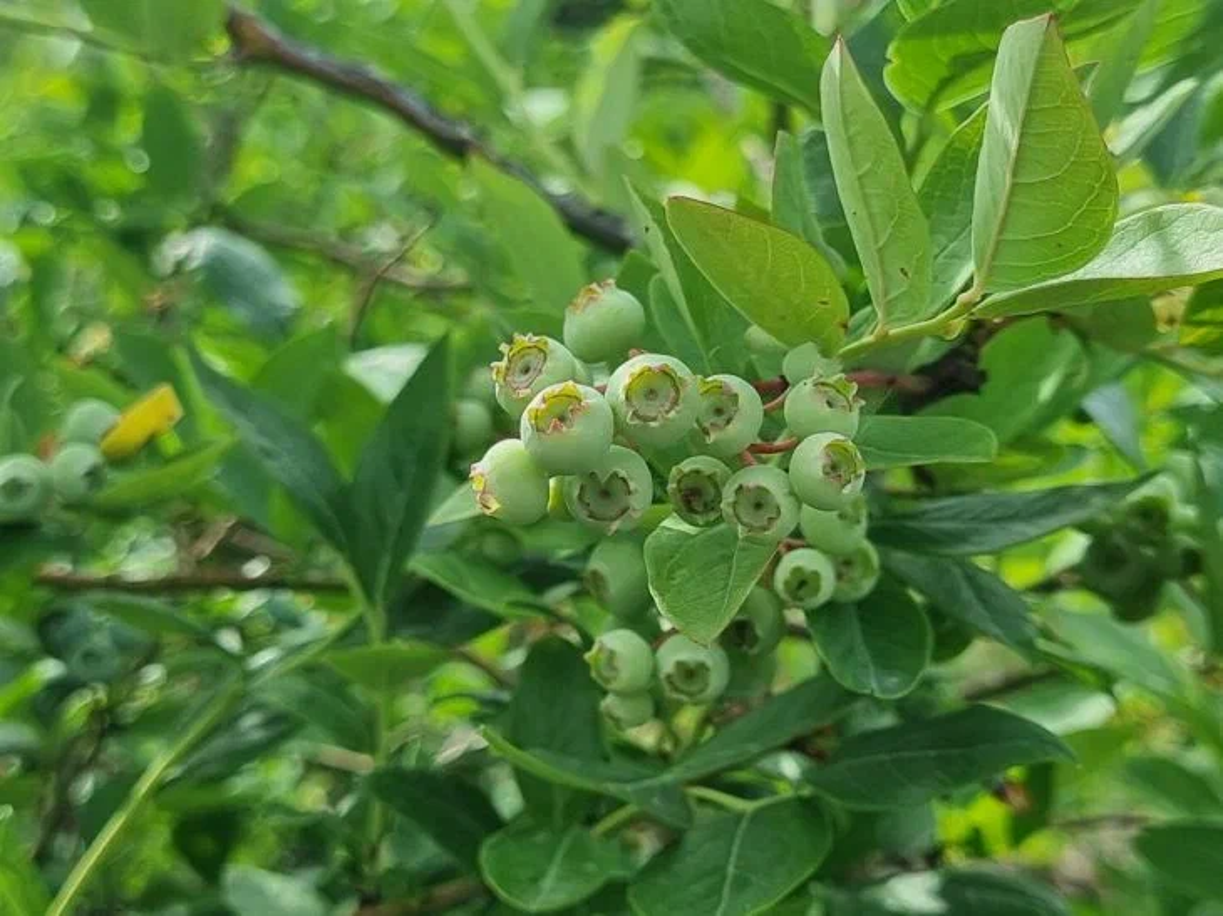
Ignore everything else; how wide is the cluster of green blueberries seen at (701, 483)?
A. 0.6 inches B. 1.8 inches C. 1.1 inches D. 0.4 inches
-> B
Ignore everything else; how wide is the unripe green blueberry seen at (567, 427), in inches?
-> 0.4 inches
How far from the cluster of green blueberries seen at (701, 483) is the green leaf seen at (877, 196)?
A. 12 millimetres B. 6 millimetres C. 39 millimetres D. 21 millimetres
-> C
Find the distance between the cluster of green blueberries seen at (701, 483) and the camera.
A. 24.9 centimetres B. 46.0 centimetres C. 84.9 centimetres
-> A
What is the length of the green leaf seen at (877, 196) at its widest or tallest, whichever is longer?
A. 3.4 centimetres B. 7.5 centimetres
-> A
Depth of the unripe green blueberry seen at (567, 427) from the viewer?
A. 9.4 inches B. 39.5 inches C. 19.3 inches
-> A
